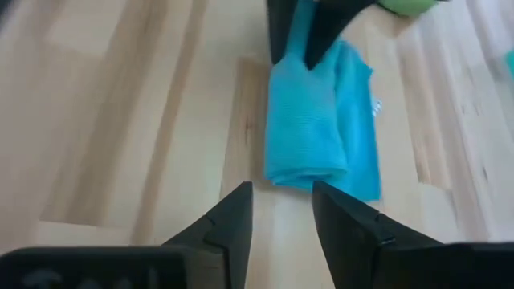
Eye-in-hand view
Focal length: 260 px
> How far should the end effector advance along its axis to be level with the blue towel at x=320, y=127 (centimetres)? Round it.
Roughly 7 centimetres ahead of the tips.
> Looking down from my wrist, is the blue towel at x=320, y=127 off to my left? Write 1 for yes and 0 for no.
0
